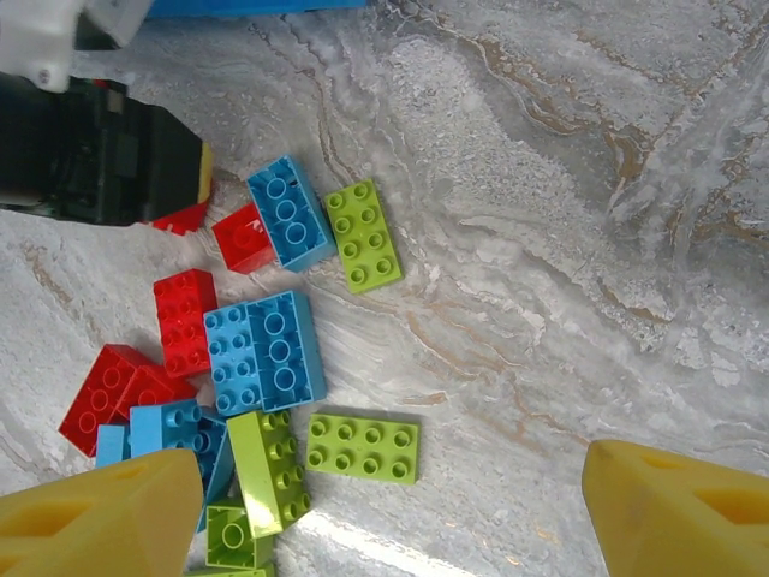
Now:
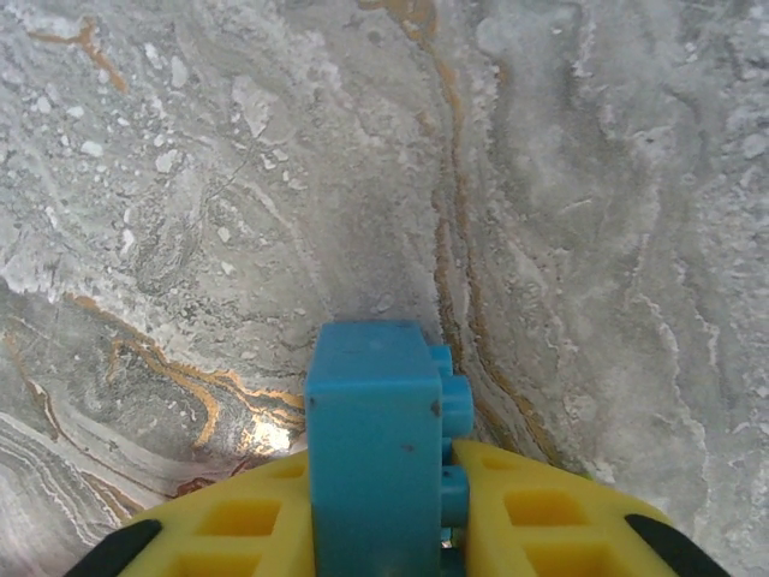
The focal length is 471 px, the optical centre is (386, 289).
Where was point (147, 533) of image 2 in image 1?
on the gripper
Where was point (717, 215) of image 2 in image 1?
[395, 102]
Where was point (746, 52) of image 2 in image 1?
[393, 61]
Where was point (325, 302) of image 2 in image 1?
[288, 151]
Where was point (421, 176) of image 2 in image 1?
[313, 110]
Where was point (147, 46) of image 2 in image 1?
[241, 94]
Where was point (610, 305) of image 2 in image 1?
[370, 133]
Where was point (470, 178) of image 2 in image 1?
[326, 107]
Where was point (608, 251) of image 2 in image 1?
[367, 118]
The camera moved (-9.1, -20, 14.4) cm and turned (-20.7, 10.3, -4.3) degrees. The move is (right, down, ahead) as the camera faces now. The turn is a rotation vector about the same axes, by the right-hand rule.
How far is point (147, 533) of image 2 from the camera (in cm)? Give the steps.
Same point in image 1: it moves with the camera, so can't triangulate
Estimated depth ≈ 6.0 cm
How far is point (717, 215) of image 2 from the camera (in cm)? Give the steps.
Same point in image 1: (395, 102)
Lens distortion: small
With the camera's turn undone = (395, 102) rotated by (20.7, -10.3, 4.3) degrees = (326, -147)
Disparity in x = 326 - 717 = -391 px
Pixels from centre = 326 - 386 = -60 px
Depth = (focal length × move right - pixels from centre × move ahead) / disparity = (471 × (-9.1) - (-60) × 14.4) / (-391) = (-4286.1 - (-864)) / (-391) = -3422.1 / (-391) = 8.8 cm
